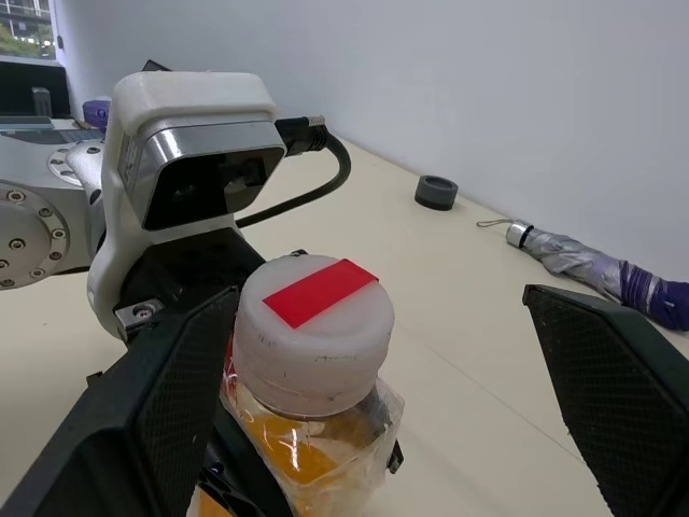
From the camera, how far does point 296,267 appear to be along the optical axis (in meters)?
0.13

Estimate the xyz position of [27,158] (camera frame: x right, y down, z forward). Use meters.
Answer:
(-0.145, -0.046, 0.195)

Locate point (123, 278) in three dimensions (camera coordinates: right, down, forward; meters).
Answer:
(-0.083, 0.008, 0.162)

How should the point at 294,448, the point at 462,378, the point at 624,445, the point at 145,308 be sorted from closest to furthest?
1. the point at 624,445
2. the point at 294,448
3. the point at 145,308
4. the point at 462,378

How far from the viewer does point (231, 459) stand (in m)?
0.12

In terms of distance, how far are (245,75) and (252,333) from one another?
8.5 cm

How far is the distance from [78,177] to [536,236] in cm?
54.9

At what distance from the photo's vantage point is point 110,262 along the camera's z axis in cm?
15.6

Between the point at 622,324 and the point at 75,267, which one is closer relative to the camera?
the point at 622,324

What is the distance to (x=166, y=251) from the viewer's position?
157mm

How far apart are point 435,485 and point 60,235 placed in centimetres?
25.4

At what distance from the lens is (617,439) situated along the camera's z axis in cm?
7.0

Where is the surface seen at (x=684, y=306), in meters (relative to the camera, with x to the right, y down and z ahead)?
(0.388, 0.054, 0.472)

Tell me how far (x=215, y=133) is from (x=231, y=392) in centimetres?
7.4

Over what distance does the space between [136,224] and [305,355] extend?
8.6 cm

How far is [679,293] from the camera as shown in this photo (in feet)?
1.57

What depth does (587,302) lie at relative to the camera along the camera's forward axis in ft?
0.27

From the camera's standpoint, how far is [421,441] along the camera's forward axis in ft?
0.96

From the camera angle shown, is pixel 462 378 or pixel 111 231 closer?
pixel 111 231

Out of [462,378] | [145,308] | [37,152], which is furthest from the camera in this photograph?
[462,378]

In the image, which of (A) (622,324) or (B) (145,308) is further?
(B) (145,308)

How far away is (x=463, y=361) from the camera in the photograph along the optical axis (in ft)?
1.22

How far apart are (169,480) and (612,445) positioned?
0.07m
